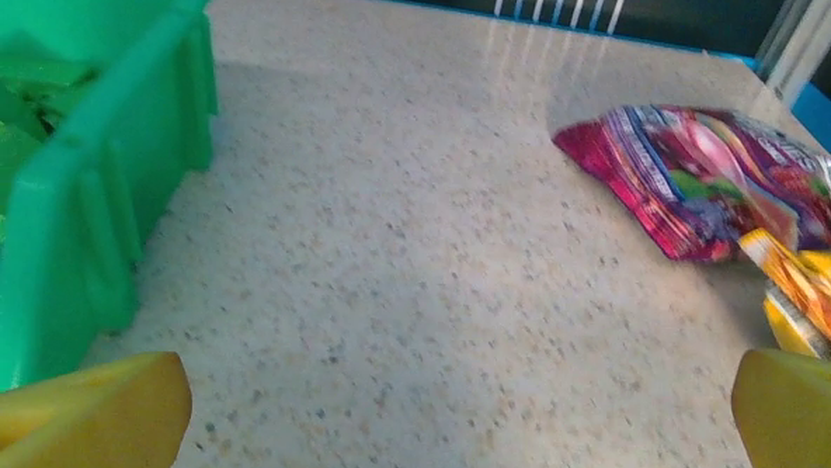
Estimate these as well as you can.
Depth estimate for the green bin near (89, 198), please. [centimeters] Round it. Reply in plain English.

14 cm from the camera.

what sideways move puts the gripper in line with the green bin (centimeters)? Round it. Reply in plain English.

About 10 cm to the left, I think.

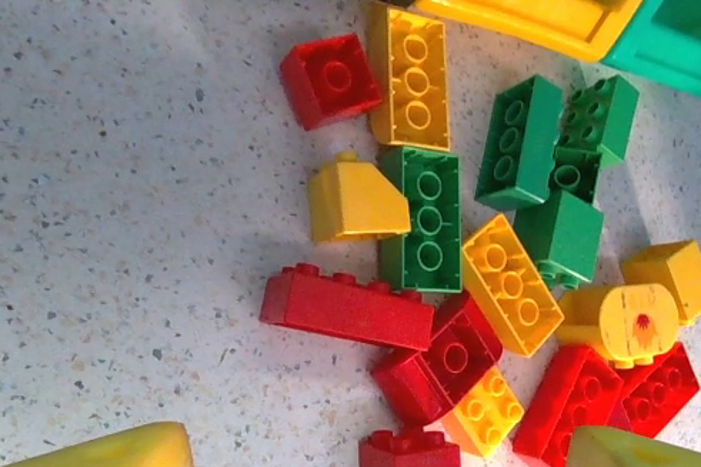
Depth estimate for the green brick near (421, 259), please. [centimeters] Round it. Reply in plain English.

25 cm from the camera.

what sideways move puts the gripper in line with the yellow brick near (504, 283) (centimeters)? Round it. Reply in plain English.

About 6 cm to the right, I think.

